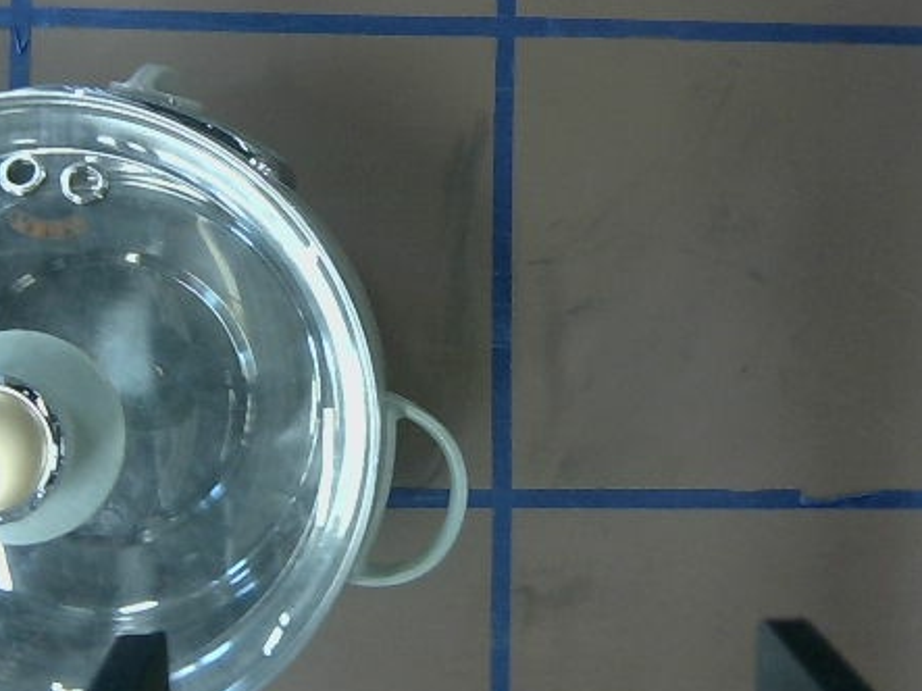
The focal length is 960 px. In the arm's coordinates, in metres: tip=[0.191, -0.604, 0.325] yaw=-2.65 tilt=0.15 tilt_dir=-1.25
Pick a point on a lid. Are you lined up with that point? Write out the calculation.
Lid: at (48, 388)
Going straight down, the gripper lands at: (394, 444)
Error right in the image ≈ -0.113 m
Error up in the image ≈ 0.038 m
Image right, in the arm's axes = (cos(yaw), sin(yaw)) = (cos(-2.65), sin(-2.65)) = (-0.882, -0.472)
Image up, in the arm's axes = (-sin(yaw), cos(yaw)) = (0.472, -0.882)
Move = error right × image right + error up × image up = -0.113 × (-0.882, -0.472) + 0.038 × (0.472, -0.882) = (0.118, 0.020) m
Target = tip + move = (0.191, -0.604) + (0.118, 0.020) = (0.309, -0.584) m
Length of the move = √(0.118² + 0.020²) = 0.120 m
Lined up (within 0.02 m)? 0.120 ≥ 0.02, so no
